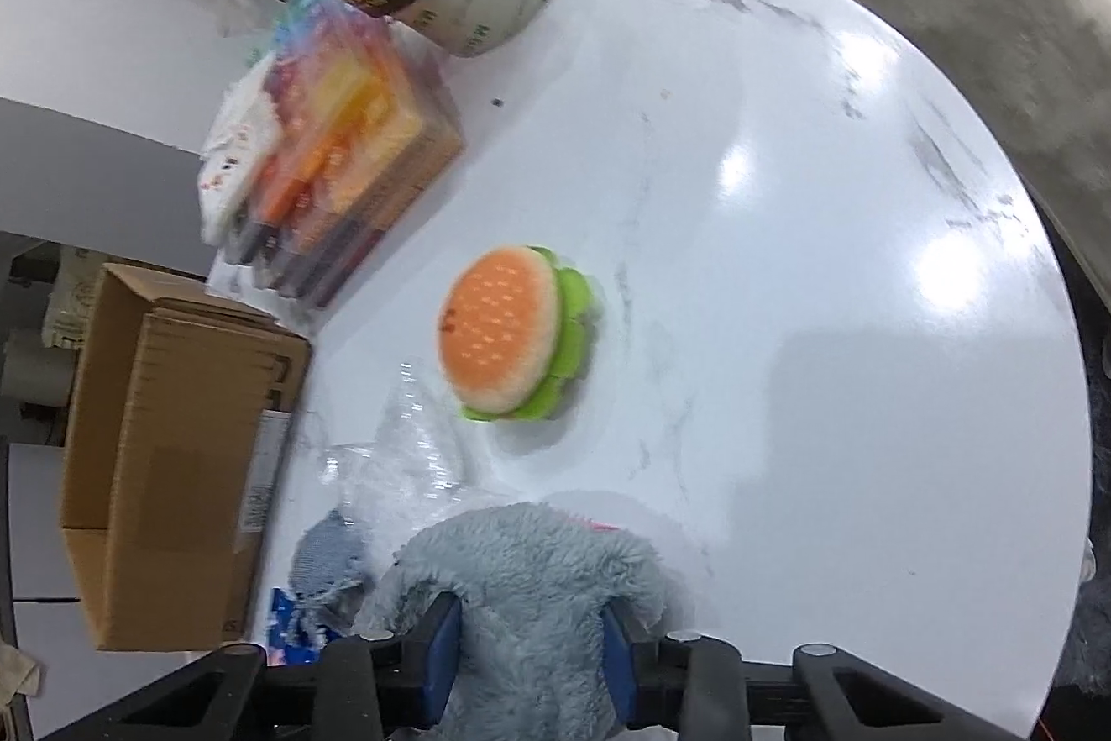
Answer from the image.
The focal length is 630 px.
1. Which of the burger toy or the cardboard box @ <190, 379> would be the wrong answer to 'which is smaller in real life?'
the cardboard box
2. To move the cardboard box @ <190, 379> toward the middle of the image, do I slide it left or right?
right
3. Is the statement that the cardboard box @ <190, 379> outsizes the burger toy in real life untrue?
no
